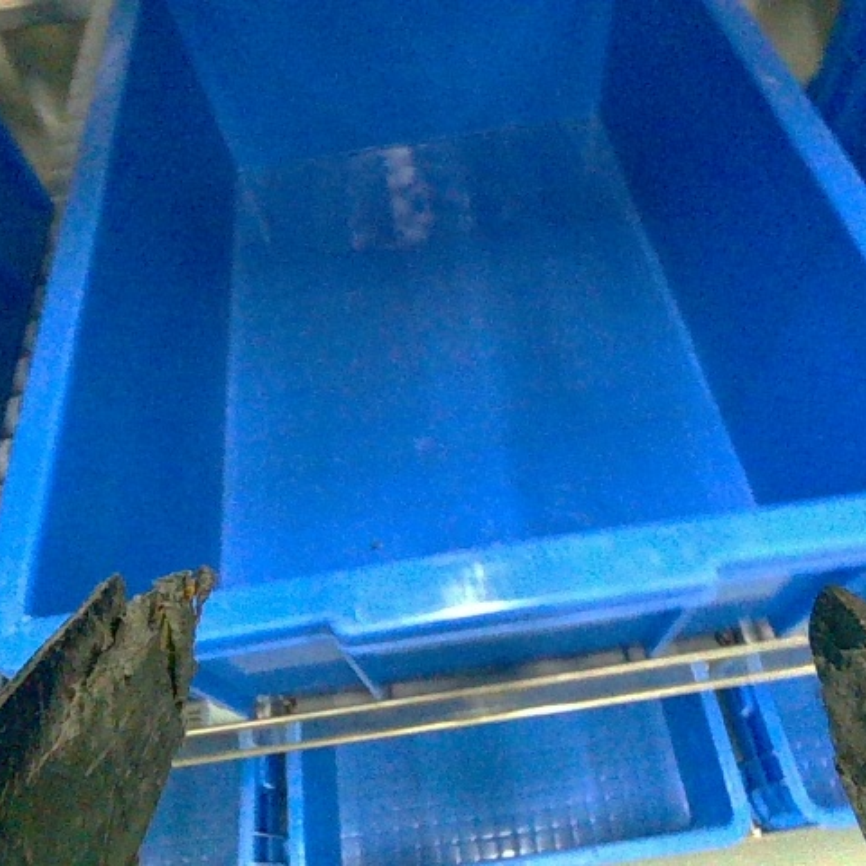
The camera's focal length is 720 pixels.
lateral offset of the large deep bright-blue plastic box @ [500, 329] from the gripper fingers (metres)?
Right 0.030m

Distance the end effector must still advance to draw level with the large deep bright-blue plastic box @ [500, 329] (metres)?
About 0.390m

